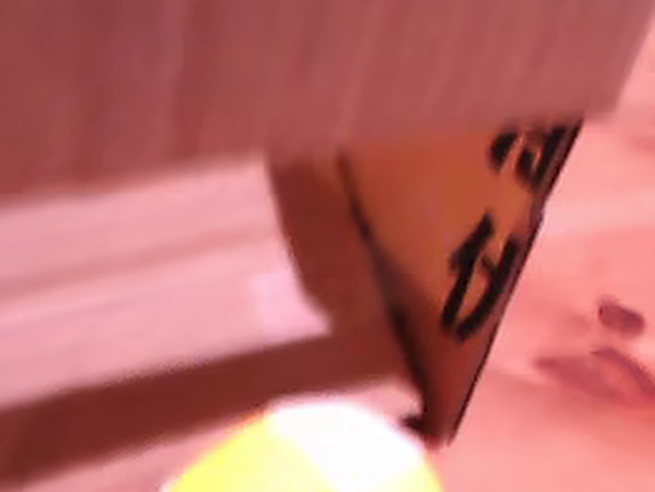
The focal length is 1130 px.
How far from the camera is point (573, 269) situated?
318 mm

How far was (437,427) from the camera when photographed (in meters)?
0.261

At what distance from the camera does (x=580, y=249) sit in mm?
325

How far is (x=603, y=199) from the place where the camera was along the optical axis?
1.132 feet

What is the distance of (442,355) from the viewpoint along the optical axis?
25.3 centimetres
